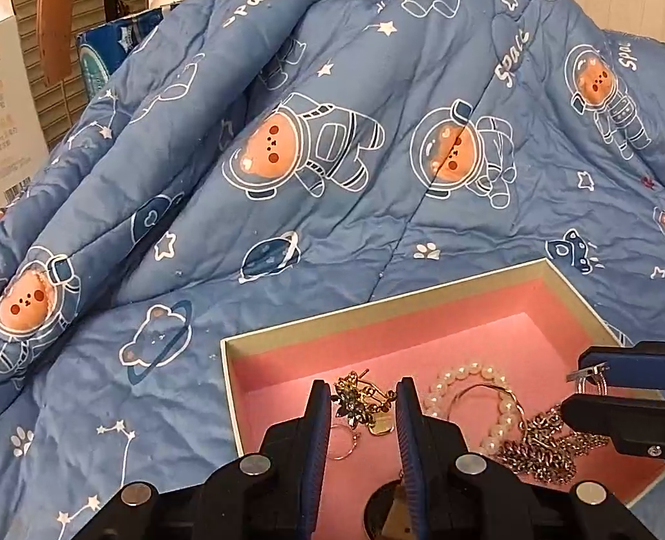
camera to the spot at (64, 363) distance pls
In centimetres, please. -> 21.4
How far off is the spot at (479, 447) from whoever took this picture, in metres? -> 0.180
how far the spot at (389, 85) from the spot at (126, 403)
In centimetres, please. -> 27.3
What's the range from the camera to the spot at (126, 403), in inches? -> 7.9
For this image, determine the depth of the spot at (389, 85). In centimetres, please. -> 26.4
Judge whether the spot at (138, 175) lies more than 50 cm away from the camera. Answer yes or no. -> no
